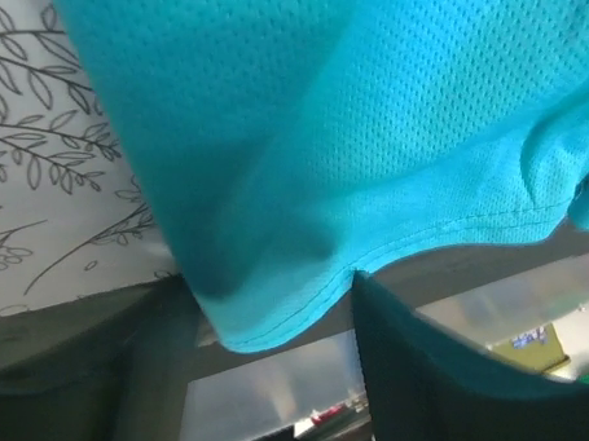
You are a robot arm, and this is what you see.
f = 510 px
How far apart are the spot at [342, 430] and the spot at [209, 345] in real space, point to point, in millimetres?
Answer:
approx 734 millimetres
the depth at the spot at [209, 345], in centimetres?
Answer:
20.3 centimetres.
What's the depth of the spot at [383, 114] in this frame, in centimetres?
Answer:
Maybe 9.4 centimetres.
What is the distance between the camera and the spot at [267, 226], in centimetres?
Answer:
I'd say 11.6 centimetres.
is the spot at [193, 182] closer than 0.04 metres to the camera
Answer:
no
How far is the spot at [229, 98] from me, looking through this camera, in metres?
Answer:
I'd say 0.077 metres.
